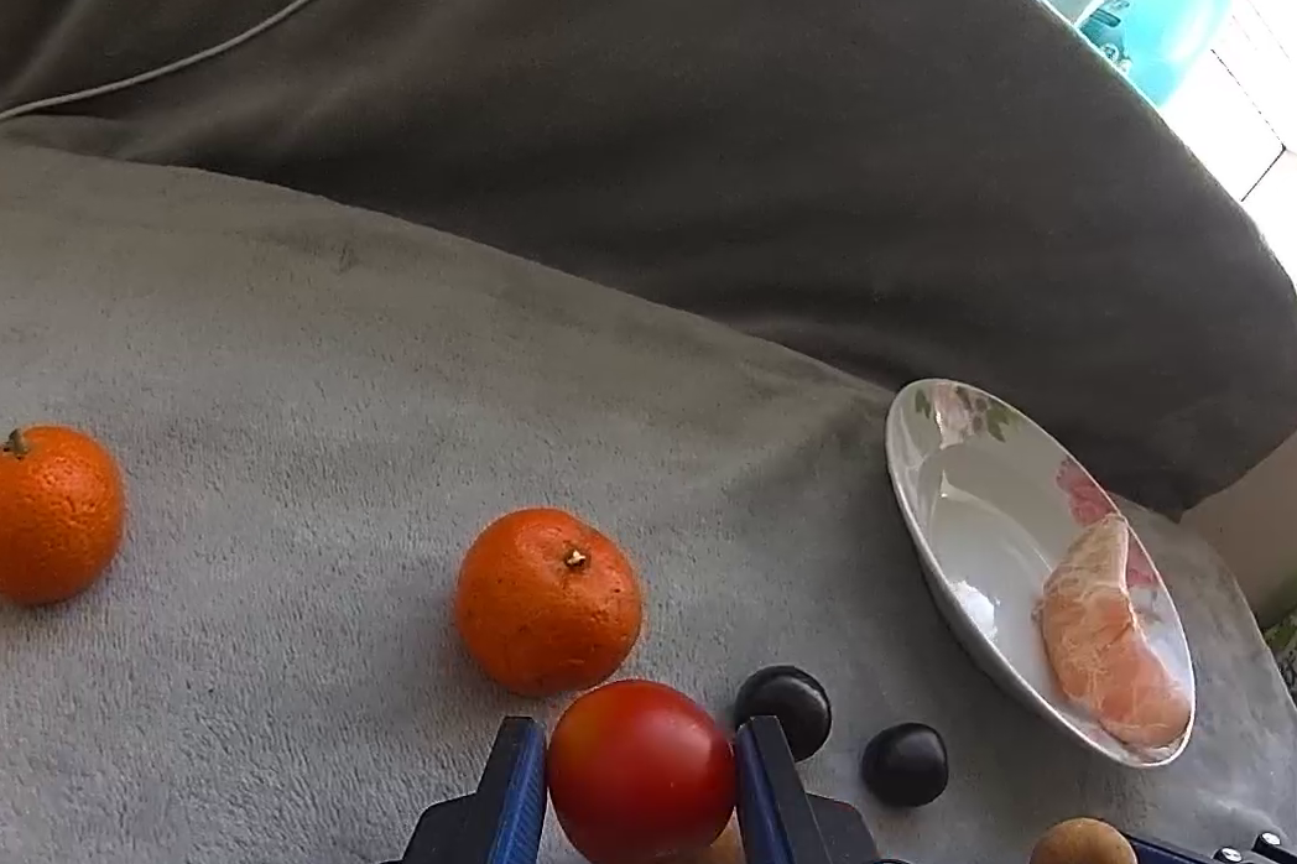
In the image, the dark small fruit seen at x=790, y=695 is, relative to the large orange seen at x=548, y=599, on the right.
The vertical direction in the picture that takes the red tomato seen at x=639, y=768 to the large orange seen at x=548, y=599 is up.
Compared with the red tomato seen at x=639, y=768, the dark small fruit seen at x=790, y=695 is, in distance from the camera, farther.
